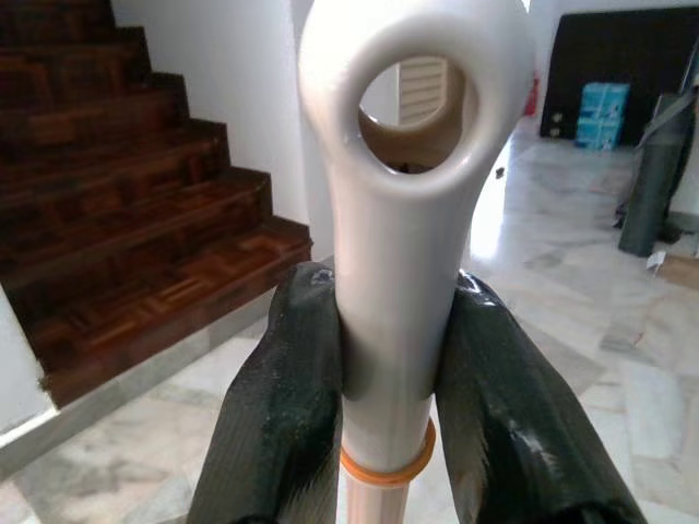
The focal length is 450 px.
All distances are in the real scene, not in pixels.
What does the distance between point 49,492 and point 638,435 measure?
50.42 inches

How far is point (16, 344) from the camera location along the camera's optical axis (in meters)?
0.912

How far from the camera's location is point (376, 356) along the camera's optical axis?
79 millimetres

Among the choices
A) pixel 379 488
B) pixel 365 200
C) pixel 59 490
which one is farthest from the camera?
pixel 59 490

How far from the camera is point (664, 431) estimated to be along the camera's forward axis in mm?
1014

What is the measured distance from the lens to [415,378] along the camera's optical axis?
0.268ft

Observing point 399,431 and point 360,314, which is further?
point 399,431

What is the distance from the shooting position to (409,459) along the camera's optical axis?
110 mm

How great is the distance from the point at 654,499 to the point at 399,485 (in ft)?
3.441

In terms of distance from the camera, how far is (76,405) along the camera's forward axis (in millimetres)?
1034

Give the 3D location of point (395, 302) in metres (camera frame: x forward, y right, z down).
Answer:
(0.071, 0.007, 0.007)

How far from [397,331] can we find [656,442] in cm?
119.5

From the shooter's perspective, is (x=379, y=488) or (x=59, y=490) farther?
(x=59, y=490)

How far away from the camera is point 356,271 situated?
7.1 cm

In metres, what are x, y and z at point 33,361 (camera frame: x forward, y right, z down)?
(0.945, -0.683, 0.216)

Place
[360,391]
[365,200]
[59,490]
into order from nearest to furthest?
1. [365,200]
2. [360,391]
3. [59,490]

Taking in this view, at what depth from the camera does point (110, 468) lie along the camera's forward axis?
3.192ft

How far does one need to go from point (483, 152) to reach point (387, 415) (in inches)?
2.11

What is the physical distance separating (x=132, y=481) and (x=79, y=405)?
0.779 feet

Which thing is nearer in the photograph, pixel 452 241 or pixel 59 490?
pixel 452 241

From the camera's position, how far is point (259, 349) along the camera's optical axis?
8.0cm

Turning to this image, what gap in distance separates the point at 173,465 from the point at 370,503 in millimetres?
1027

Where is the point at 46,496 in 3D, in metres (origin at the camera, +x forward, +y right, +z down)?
(0.924, -0.638, 0.488)
